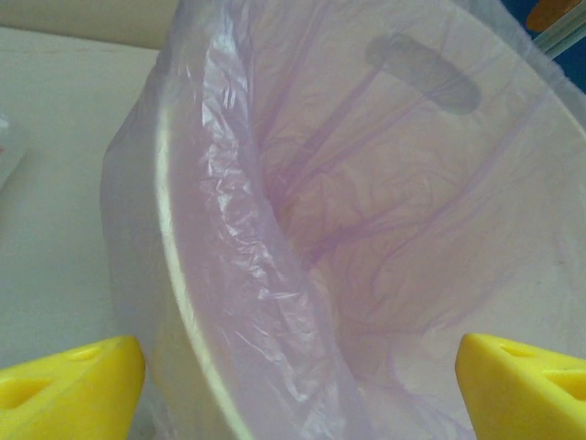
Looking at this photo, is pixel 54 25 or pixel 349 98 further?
pixel 54 25

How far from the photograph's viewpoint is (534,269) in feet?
0.805

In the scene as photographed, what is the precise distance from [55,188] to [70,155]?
4.0 cm

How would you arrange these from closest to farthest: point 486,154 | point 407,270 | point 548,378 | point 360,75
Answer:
point 548,378 < point 360,75 < point 486,154 < point 407,270

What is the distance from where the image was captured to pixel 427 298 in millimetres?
285

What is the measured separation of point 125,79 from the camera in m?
0.427

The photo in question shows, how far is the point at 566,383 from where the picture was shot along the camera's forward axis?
70mm

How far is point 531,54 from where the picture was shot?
0.727ft

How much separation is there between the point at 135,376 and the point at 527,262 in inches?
10.14

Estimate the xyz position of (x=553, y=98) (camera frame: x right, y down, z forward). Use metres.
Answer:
(0.166, -0.077, 0.228)

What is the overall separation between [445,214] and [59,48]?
17.45 inches

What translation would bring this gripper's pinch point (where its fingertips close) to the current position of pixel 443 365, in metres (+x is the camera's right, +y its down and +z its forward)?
(0.111, 0.074, 0.174)

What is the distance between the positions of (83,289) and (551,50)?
0.883 m

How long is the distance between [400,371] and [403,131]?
7.45 inches

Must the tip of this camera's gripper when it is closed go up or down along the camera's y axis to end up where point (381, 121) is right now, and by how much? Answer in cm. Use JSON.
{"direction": "up", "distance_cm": 10.3}

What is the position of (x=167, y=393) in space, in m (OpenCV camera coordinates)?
(-0.030, 0.041, 0.084)

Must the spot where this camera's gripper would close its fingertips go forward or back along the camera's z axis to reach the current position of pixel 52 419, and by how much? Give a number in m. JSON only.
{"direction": "back", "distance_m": 0.031}

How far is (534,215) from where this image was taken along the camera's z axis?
0.817 feet

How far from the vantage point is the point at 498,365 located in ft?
0.247

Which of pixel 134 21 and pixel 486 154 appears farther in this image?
pixel 134 21

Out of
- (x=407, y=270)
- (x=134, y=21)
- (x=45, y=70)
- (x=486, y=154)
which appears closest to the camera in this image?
(x=486, y=154)

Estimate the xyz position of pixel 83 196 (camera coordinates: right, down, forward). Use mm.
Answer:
(-210, -23, 358)

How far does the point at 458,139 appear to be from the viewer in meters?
0.259

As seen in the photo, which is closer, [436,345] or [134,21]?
[436,345]

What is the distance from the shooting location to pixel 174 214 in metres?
0.081

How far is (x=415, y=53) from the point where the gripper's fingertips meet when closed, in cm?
19.9

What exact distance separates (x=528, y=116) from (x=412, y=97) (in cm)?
7.8
